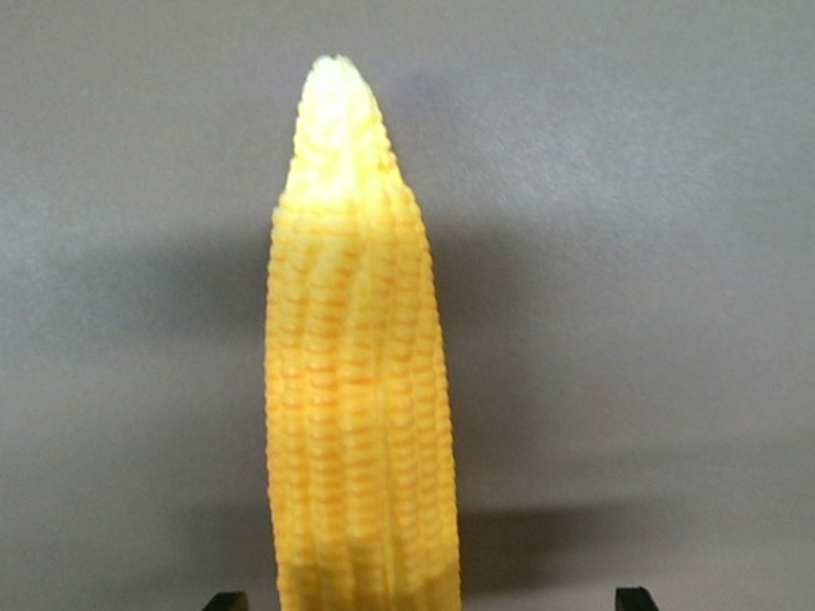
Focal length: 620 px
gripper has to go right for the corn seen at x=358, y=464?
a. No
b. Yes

a

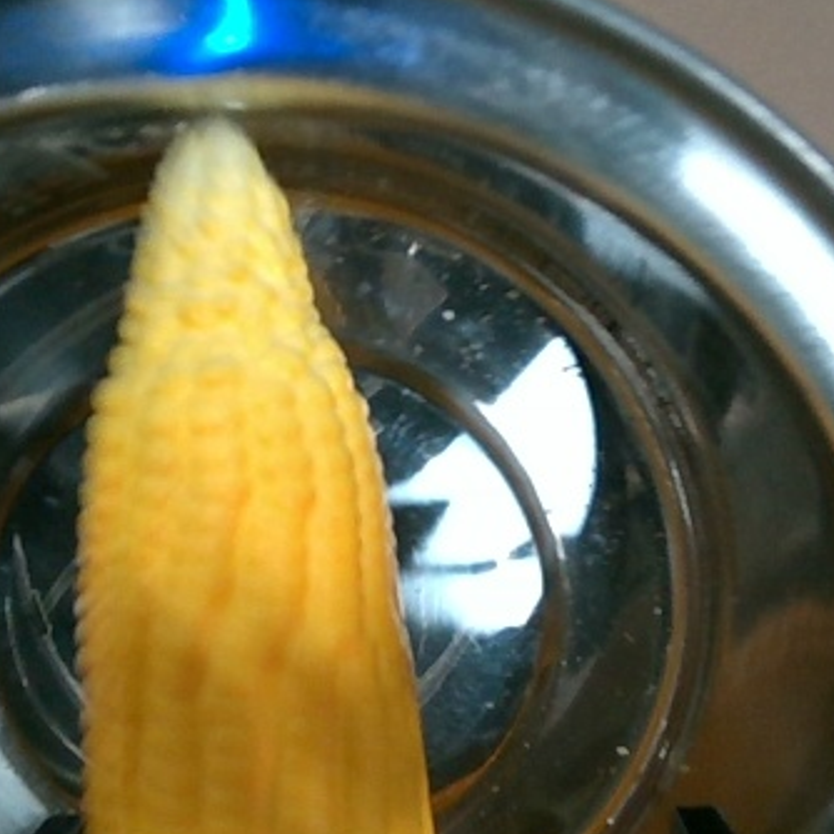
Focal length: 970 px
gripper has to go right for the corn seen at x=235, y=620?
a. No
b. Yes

a

